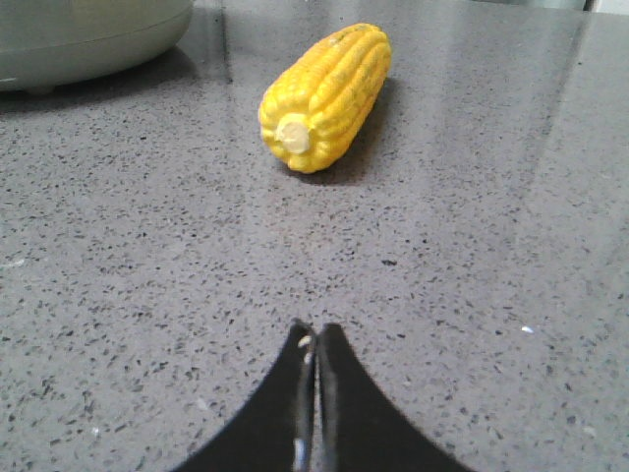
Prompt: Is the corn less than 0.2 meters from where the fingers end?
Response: yes

